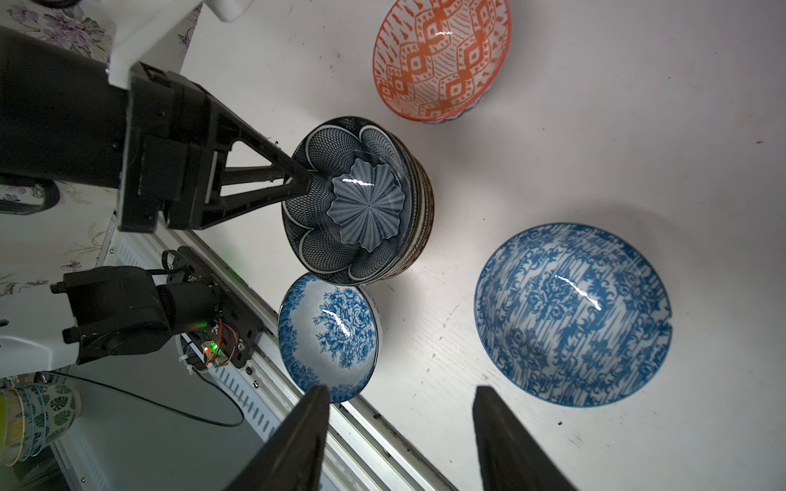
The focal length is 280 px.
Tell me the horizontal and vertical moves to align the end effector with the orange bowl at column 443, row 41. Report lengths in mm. The move is 45mm to the right and 133mm up.
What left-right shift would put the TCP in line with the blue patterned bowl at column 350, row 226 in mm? 40mm to the left to line up with the blue patterned bowl at column 350, row 226.
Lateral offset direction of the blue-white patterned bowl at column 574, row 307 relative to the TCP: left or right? The answer is right.
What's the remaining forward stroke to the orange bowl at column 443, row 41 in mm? 260mm more.
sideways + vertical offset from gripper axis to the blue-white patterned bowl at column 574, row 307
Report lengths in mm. The alignment correction needed for the blue-white patterned bowl at column 574, row 307 in the end effector's frame is 146mm to the right and 57mm down.
